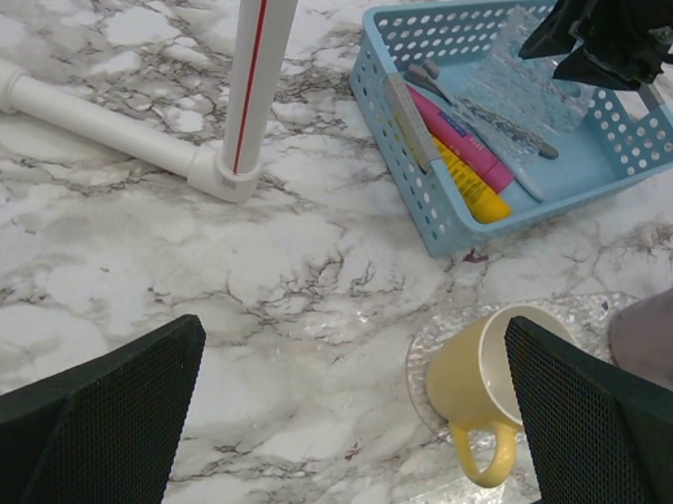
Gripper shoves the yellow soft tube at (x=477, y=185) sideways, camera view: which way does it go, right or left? Right
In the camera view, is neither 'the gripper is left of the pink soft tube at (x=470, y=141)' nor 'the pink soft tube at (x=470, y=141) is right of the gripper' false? Yes
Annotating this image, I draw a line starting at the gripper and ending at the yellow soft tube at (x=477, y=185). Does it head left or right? Right
